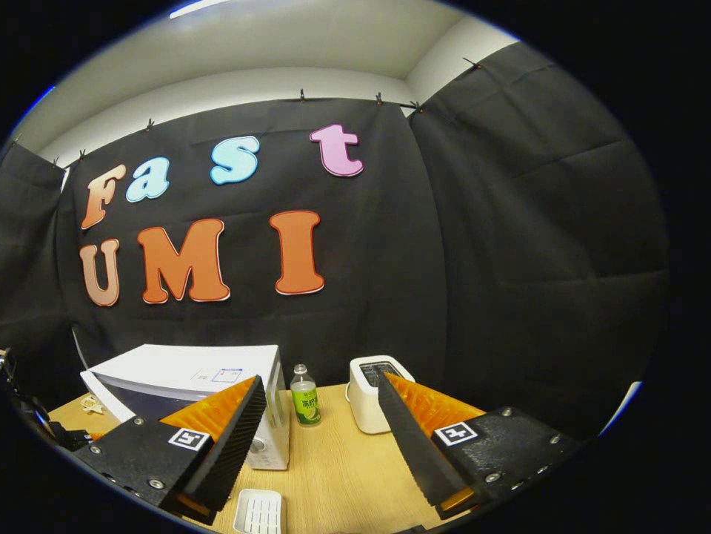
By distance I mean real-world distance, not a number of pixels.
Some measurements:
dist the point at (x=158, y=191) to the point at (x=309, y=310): 755 mm
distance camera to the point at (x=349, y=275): 765 mm
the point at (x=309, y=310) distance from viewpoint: 721 mm
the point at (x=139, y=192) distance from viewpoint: 576 mm
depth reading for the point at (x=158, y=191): 602 mm
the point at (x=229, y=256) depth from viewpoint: 665 mm
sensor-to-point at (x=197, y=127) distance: 651 mm
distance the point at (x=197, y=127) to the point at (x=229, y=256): 676 mm
